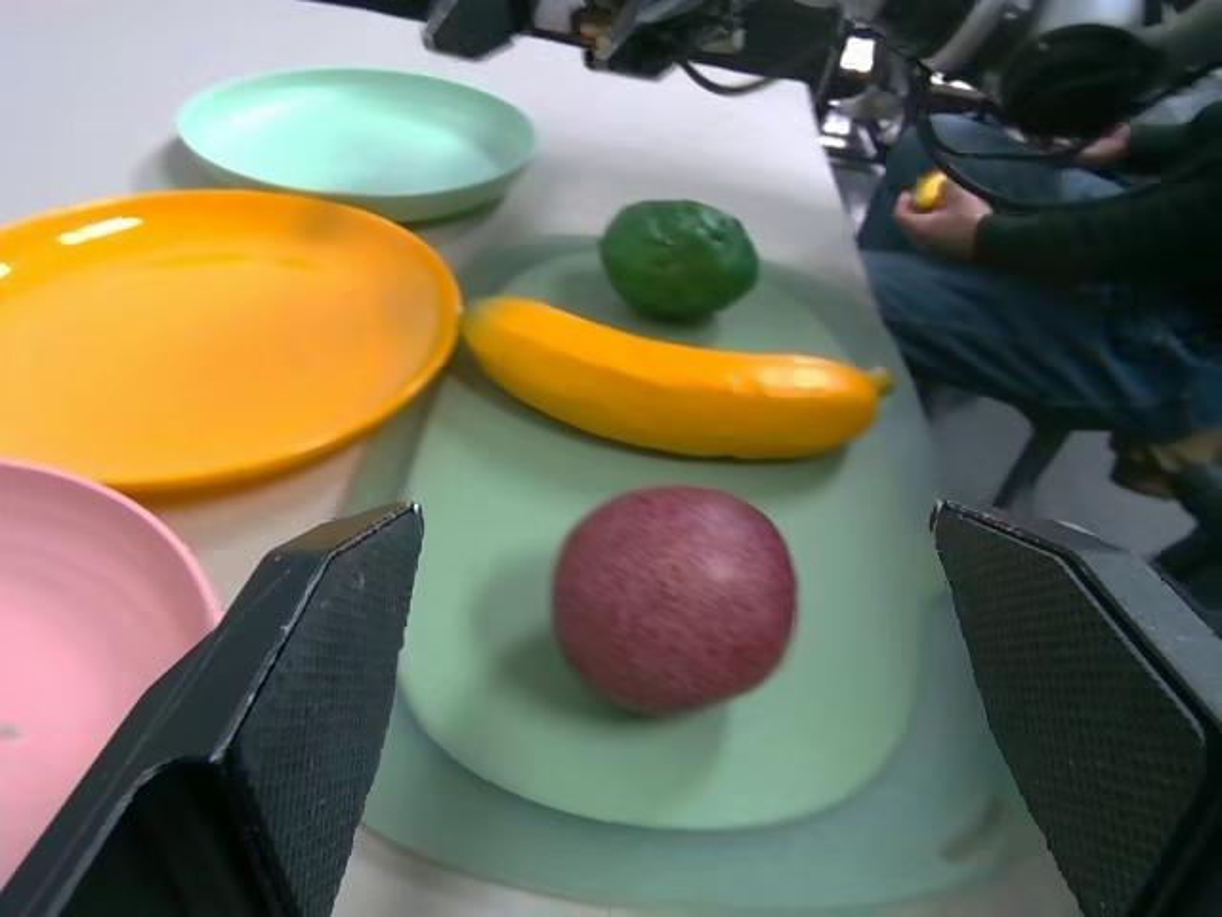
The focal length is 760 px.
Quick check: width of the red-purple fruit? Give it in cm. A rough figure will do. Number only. 6
